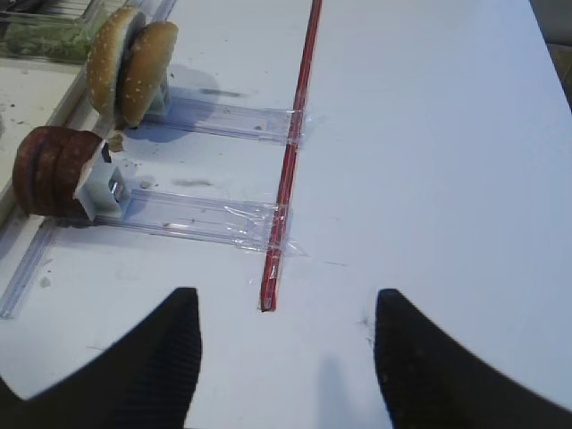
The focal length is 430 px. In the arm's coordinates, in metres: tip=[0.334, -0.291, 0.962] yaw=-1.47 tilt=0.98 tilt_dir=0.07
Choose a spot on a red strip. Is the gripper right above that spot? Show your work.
Red strip: at (269, 288)
Going straight down, the gripper lands at: (274, 420)
Error right in the image ≈ -0.005 m
Error up in the image ≈ 0.084 m
Image right, in the arm's axes = (cos(yaw), sin(yaw)) = (cos(-1.47), sin(-1.47)) = (0.101, -0.995)
Image up, in the arm's axes = (-sin(yaw), cos(yaw)) = (0.995, 0.101)
Move = error right × image right + error up × image up = -0.005 × (0.101, -0.995) + 0.084 × (0.995, 0.101) = (0.083, 0.013) m
Target = tip + move = (0.334, -0.291) + (0.083, 0.013) = (0.417, -0.278) m
Length of the move = √(0.083² + 0.013²) = 0.084 m
Lined up (within 0.02 m)? 0.084 ≥ 0.02, so no
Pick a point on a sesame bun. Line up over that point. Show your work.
Sesame bun: at (144, 73)
Going straight down, the gripper lands at: (274, 420)
Error right in the image ≈ -0.100 m
Error up in the image ≈ 0.218 m
Image right, in the arm's axes = (cos(yaw), sin(yaw)) = (cos(-1.47), sin(-1.47)) = (0.101, -0.995)
Image up, in the arm's axes = (-sin(yaw), cos(yaw)) = (0.995, 0.101)
Move = error right × image right + error up × image up = -0.100 × (0.101, -0.995) + 0.218 × (0.995, 0.101) = (0.207, 0.122) m
Target = tip + move = (0.334, -0.291) + (0.207, 0.122) = (0.541, -0.169) m
Length of the move = √(0.207² + 0.122²) = 0.240 m
Lined up to begin with (within 0.02 m)? 0.240 ≥ 0.02, so no
